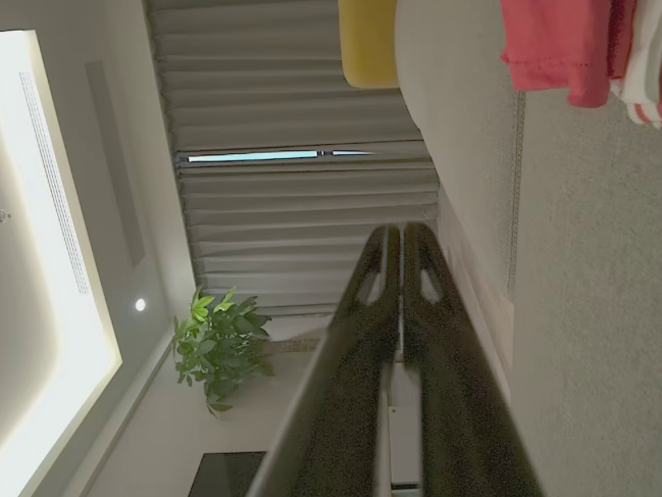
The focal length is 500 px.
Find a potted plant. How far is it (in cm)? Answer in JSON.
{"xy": [220, 336], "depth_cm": 337.5}
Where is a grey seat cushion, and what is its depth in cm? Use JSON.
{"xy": [461, 96], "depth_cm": 71.1}
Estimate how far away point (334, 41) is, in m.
3.563
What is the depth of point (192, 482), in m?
2.807
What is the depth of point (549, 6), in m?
0.232
